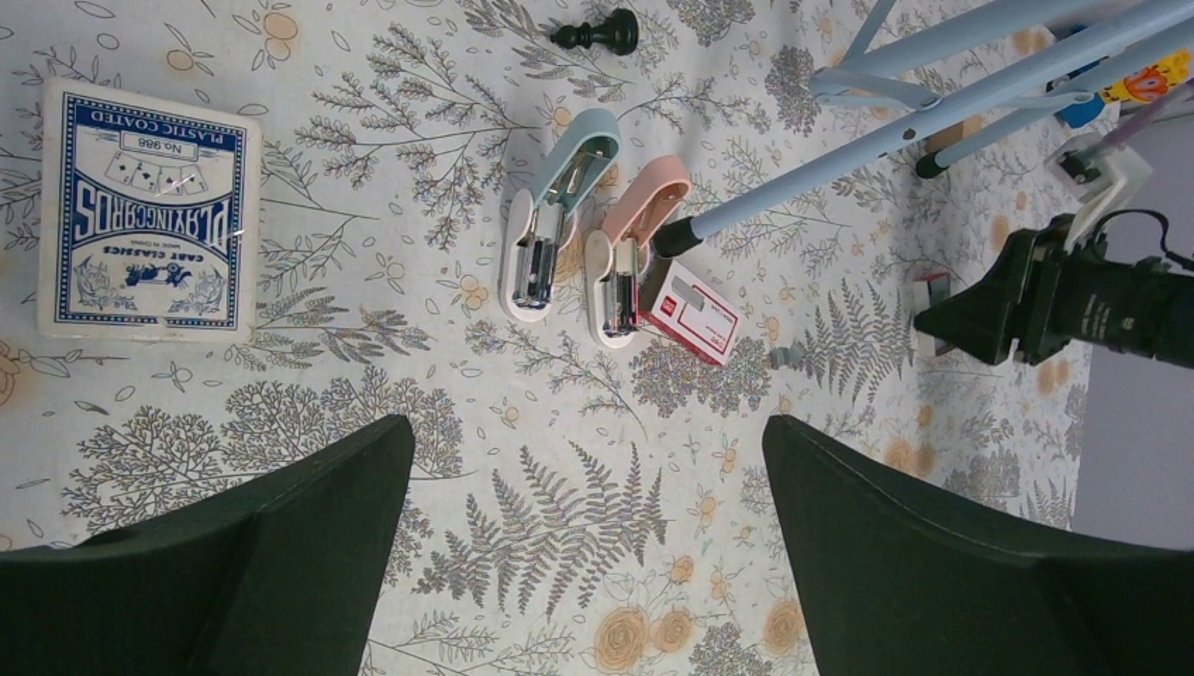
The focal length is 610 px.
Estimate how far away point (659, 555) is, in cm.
37.9
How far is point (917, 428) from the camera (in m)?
0.526
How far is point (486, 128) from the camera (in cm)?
30.9
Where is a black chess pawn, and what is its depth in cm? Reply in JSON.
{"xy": [616, 34], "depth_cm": 32.9}
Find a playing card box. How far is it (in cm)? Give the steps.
Pixel: (151, 162)
Endpoints: (146, 338), (153, 99)
Size in pixels = √((153 - 146)² + (338 - 99)²) = 239 px
Real size ≈ 8.8 cm
Distance from the camera = focal length · real size / size in pixels = 610 · 8.8 / 239 = 22.5 cm
